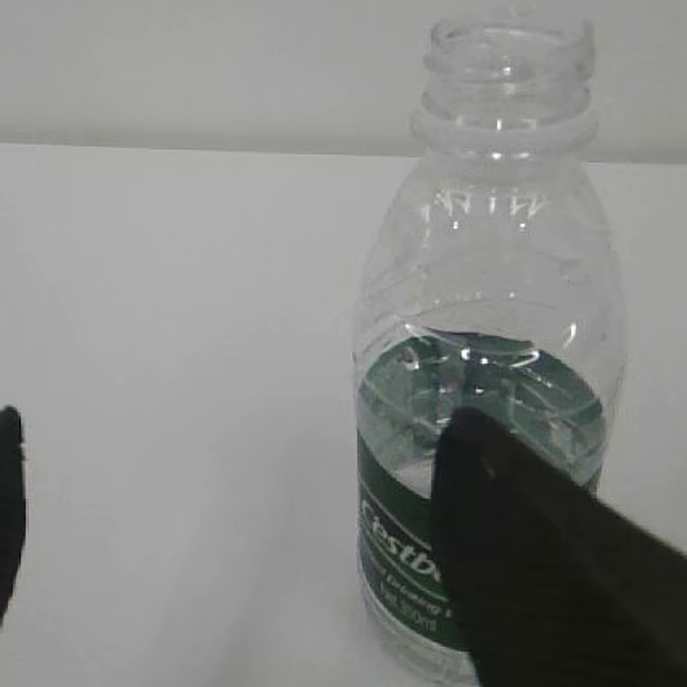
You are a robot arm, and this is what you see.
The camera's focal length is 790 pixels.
The bottle at 510,287 sits 26.9 centimeters from the gripper's fingertips.
